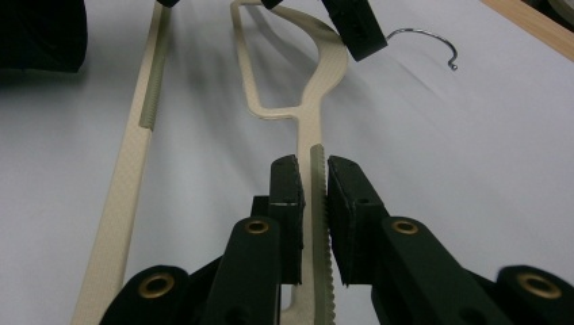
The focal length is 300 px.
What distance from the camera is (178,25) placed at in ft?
0.82

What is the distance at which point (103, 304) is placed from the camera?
82mm

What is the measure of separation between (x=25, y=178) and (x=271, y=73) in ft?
0.56

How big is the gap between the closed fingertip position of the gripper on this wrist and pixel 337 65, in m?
0.10

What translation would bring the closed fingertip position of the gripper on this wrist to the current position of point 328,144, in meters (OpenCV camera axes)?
(0.020, -0.019, 0.089)

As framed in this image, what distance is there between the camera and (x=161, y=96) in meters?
0.21

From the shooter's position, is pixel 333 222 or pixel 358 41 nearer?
pixel 333 222

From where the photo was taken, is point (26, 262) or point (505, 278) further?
point (26, 262)

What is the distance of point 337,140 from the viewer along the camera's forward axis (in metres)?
0.20

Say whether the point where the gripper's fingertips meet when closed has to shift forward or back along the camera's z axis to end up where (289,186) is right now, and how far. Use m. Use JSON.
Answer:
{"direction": "back", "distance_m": 0.027}

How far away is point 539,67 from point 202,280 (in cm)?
33.7

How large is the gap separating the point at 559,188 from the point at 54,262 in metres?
0.31

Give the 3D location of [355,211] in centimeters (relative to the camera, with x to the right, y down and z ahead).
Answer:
(1.7, 1.2, 7.4)

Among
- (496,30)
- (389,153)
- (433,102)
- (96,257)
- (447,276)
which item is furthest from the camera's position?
(496,30)

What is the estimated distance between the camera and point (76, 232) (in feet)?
0.52

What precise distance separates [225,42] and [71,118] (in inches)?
4.98

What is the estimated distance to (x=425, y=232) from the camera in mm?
67

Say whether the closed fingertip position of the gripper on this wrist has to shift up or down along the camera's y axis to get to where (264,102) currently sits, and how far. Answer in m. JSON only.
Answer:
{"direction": "up", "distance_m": 0.050}

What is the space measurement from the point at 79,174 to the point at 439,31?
0.32 meters

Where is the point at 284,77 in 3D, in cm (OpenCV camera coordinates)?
(-0.1, -6.6, 22.9)

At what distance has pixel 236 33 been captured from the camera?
241mm

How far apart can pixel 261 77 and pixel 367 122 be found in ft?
0.28

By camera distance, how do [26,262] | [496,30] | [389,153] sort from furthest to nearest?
[496,30]
[389,153]
[26,262]

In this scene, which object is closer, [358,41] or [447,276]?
[447,276]

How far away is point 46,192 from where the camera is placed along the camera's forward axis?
0.17 m

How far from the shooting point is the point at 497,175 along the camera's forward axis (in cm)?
20.1

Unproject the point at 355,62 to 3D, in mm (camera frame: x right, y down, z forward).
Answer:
(58, -83, 245)
